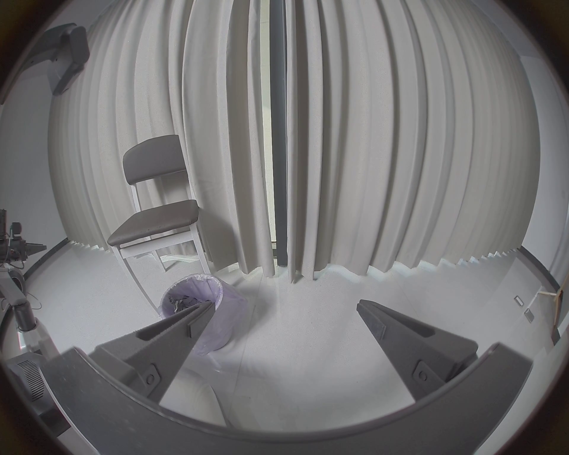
- Between the spot at x=266, y=253 and the spot at x=298, y=143, which is nearer the lens?
- the spot at x=298, y=143
- Let me know the depth of the spot at x=202, y=111.
- 522 mm
- I'm checking: the spot at x=152, y=298 further than 300 mm from the camera?
- yep
